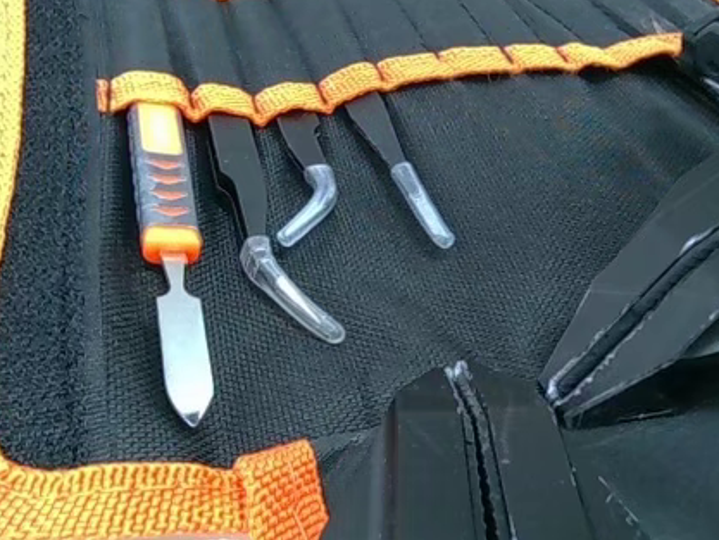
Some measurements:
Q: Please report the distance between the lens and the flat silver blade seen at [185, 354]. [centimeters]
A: Maybe 10.4 centimeters.
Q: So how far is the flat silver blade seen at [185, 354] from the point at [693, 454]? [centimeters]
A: Looks like 7.7 centimeters.
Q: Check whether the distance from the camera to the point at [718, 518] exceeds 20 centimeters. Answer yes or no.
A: No
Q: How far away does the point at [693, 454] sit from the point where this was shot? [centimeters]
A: The depth is 9.4 centimeters.
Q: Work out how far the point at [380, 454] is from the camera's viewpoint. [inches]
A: 2.9 inches.
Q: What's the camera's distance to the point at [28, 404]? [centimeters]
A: Maybe 9.4 centimeters.
